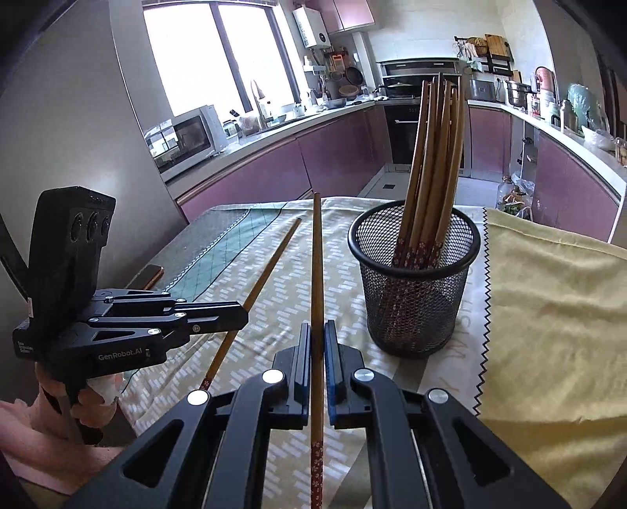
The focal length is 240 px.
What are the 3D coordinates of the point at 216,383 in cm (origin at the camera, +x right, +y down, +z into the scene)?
(-9.7, 11.0, 20.4)

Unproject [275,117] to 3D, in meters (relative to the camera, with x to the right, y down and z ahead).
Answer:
(-0.299, -1.179, 1.555)

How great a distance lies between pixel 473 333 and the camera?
6.80 inches

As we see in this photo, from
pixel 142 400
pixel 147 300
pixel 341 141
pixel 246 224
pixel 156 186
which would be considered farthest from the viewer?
pixel 341 141

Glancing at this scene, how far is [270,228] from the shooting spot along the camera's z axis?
15.95 inches

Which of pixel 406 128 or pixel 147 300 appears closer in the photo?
pixel 147 300

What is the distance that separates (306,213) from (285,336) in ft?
0.79

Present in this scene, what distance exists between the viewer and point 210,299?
0.30m

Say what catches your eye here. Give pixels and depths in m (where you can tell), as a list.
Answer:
- phone [151, 274]: 0.388 m
- yellow cloth [549, 313]
- black mesh cup [415, 274]

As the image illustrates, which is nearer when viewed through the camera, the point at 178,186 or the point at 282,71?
the point at 178,186

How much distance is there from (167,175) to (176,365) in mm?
887

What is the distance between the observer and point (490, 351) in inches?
6.09

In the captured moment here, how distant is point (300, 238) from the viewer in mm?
354

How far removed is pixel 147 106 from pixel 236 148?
0.70 meters

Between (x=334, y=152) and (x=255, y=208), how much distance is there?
3.959ft

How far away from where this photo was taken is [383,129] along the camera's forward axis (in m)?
2.00

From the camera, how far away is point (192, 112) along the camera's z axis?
0.76 meters

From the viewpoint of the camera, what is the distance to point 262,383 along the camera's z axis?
75 millimetres
